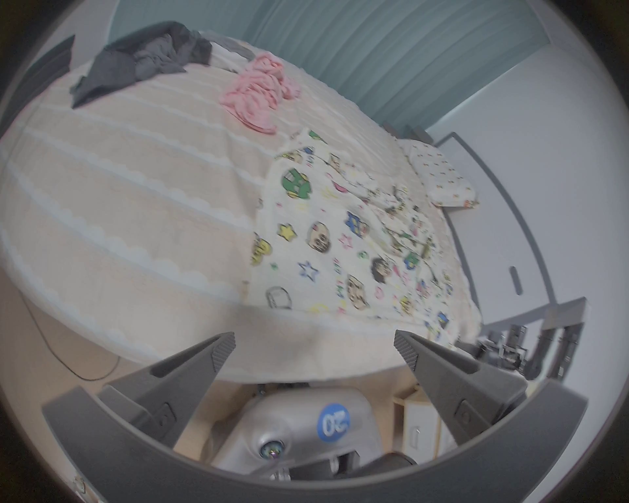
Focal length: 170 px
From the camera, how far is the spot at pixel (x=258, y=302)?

About 159 mm.

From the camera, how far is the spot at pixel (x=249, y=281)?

About 161 mm.

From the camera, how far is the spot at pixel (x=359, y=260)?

About 259 mm.

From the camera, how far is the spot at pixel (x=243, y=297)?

About 153 mm.

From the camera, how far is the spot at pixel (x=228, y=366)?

About 128 mm.

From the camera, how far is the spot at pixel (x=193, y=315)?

About 123 mm.

